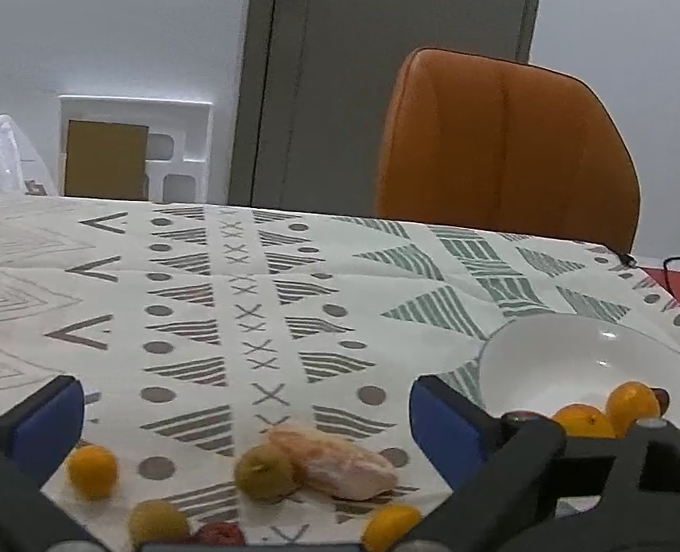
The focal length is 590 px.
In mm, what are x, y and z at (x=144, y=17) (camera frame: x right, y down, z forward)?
(-541, -736, 1500)

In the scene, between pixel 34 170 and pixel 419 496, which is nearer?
pixel 419 496

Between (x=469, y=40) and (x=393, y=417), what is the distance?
1624 millimetres

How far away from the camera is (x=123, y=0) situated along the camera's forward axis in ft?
4.800

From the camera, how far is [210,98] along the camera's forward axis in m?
1.651

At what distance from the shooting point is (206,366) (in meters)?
0.344

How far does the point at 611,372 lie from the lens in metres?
0.393

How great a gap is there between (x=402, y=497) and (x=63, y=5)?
1.657 meters

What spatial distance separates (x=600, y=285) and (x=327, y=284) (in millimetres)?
290

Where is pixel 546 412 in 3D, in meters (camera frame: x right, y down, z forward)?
(0.136, 0.089, 0.364)

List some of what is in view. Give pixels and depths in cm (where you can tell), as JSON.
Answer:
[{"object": "orange chair", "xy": [506, 143], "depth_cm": 88.1}, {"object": "peeled citrus segment", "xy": [335, 465], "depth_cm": 28.0}, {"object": "red date", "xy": [218, 536]}]

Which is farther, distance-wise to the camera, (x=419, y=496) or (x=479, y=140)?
(x=479, y=140)

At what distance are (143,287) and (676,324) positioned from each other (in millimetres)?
466

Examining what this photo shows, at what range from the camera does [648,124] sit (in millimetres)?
1237

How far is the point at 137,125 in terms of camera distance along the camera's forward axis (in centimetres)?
161.1

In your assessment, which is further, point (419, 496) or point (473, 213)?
point (473, 213)

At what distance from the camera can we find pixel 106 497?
9.90 inches

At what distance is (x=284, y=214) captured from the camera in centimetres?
56.9
